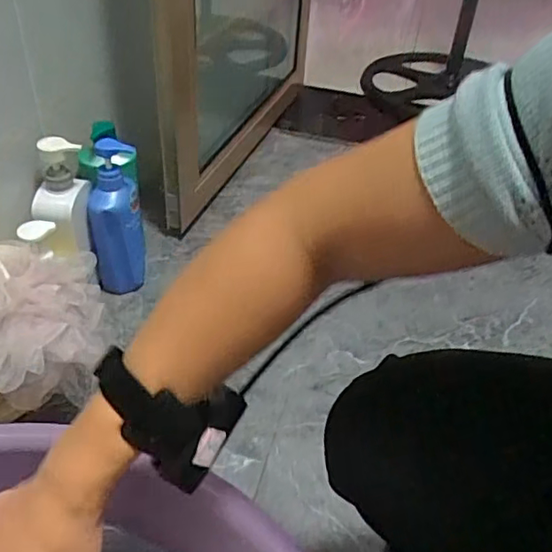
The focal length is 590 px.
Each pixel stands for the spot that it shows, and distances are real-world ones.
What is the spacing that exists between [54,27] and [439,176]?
585mm

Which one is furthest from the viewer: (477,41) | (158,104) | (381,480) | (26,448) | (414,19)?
(414,19)

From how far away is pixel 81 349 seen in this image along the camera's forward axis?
613 millimetres

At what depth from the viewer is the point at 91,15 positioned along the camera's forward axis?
2.114ft

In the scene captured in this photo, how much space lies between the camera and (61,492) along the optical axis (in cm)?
32.3

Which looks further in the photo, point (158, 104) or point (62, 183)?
point (158, 104)

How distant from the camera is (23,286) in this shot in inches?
23.90

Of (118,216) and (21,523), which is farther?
(118,216)

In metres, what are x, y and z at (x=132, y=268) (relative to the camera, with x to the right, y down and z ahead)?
(-0.228, -0.011, 0.930)

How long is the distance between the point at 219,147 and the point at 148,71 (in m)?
0.211

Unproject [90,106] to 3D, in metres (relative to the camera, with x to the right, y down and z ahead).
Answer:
(-0.282, -0.258, 0.892)

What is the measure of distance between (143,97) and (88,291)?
15.21 inches

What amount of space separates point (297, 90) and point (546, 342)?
2.536 feet

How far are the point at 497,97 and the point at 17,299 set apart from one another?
499mm

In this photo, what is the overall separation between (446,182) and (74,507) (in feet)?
0.853

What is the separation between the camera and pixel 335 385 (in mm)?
832

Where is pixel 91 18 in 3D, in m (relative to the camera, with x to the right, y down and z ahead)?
(-0.205, -0.287, 0.650)

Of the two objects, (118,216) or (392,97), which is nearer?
(118,216)

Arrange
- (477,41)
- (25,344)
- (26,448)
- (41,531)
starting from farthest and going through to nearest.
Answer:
(477,41) > (25,344) > (26,448) > (41,531)

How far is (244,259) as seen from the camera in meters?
0.328

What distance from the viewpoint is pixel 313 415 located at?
0.791 m

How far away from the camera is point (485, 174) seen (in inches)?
9.98

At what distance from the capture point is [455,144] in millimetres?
260
